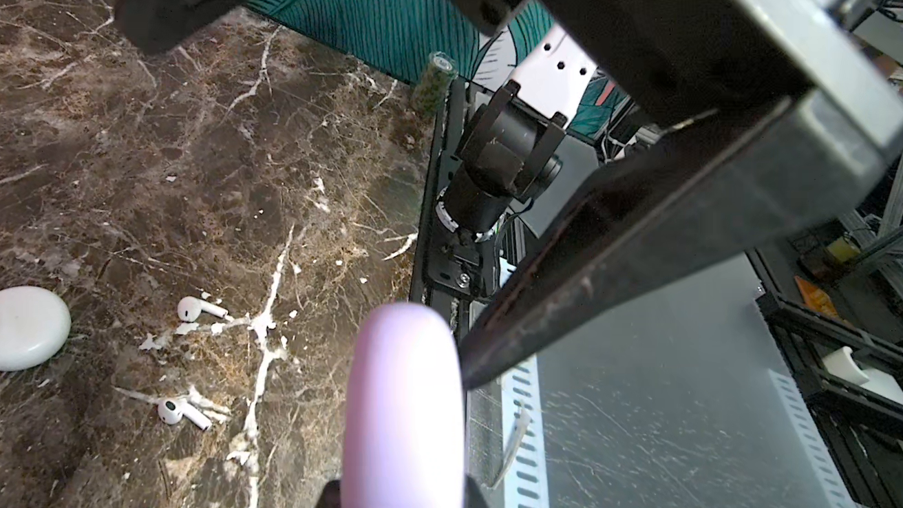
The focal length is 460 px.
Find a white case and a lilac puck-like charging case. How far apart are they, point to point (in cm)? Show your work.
White case: pixel (17, 327), depth ≈ 27.1 cm
Lilac puck-like charging case: pixel (402, 453), depth ≈ 7.3 cm
Offset in the image plane ≈ 22.5 cm
Depth offset = 27.1 - 7.3 = 19.8 cm
Distance = √(offset in the image plane² + depth offset²) = √(22.5² + 19.8²) = 30.0 cm
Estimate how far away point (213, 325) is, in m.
0.34
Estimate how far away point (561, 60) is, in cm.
38.4
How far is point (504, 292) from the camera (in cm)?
11.2
